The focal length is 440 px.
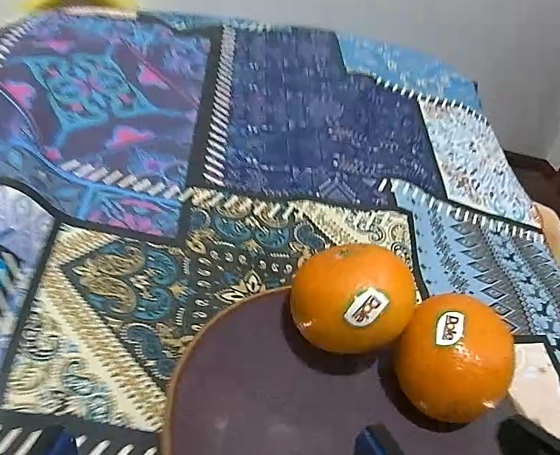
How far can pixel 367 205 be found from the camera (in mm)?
325

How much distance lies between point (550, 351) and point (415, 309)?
146mm

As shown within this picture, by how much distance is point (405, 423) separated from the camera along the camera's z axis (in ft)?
0.664

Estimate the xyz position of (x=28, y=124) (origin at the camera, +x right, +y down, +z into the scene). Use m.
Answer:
(-0.160, -0.075, 0.253)

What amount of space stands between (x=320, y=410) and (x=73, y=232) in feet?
0.553

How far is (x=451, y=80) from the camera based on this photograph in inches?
19.27

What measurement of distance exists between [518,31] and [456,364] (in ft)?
5.580

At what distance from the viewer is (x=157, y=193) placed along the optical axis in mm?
283

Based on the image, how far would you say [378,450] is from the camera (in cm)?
9.7

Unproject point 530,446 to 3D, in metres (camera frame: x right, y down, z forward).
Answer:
(0.090, 0.069, 0.122)

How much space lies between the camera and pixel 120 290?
22.1 centimetres

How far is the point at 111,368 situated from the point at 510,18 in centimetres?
172.9

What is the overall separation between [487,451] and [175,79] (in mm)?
366

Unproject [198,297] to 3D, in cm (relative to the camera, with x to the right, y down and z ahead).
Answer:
(-4.4, 3.8, 23.7)

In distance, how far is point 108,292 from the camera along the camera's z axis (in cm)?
21.8

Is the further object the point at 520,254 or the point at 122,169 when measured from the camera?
the point at 520,254

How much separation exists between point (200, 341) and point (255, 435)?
49 mm

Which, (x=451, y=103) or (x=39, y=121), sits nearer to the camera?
(x=39, y=121)

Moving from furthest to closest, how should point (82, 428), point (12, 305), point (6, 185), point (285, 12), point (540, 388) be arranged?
point (285, 12), point (540, 388), point (6, 185), point (12, 305), point (82, 428)

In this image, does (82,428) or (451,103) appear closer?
(82,428)

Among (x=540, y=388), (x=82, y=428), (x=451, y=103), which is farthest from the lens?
(x=451, y=103)

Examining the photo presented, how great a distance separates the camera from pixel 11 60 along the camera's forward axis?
29.7cm

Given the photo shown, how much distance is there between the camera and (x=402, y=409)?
0.681 ft
